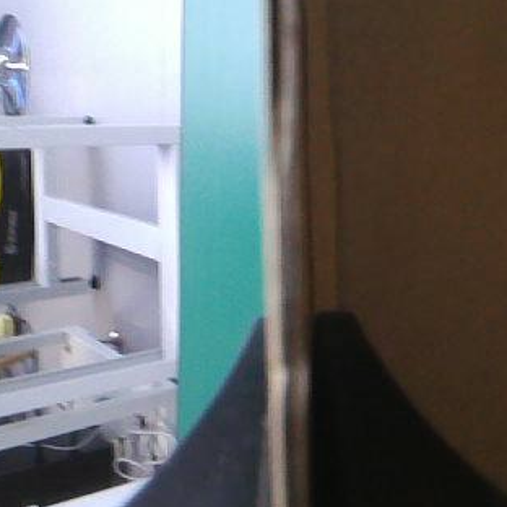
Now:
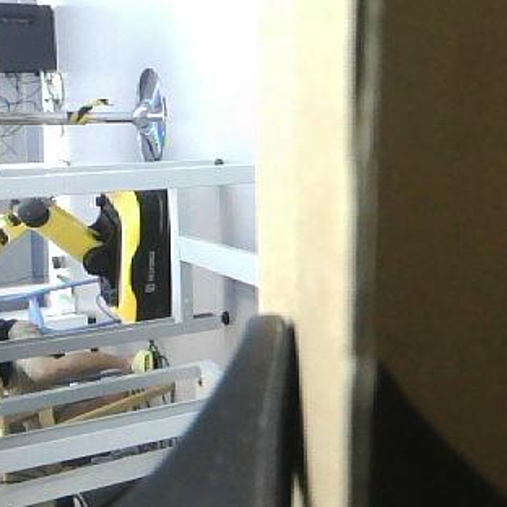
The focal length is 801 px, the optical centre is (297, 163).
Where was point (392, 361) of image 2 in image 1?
moved
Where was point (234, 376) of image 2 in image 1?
on the gripper
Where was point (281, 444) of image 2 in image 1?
on the gripper
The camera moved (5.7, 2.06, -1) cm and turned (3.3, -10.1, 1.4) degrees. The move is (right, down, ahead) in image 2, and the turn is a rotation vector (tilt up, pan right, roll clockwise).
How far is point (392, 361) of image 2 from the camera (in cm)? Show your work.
In image 1: it moved, so can't triangulate
Depth ≈ 9.5 cm
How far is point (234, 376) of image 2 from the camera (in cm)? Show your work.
In image 1: it moves with the camera, so can't triangulate
Depth ≈ 9.6 cm
